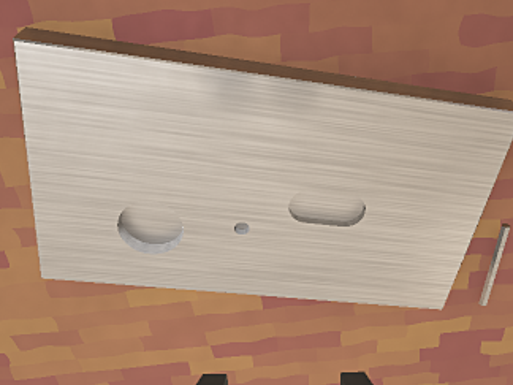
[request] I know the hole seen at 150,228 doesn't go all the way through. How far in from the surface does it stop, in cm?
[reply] 0.6
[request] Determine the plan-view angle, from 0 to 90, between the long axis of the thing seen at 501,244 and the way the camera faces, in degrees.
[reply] 0
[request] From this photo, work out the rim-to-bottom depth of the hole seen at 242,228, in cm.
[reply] 0.3
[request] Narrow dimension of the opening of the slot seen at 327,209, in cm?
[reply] 1.3
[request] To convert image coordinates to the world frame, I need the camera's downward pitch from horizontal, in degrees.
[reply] 59
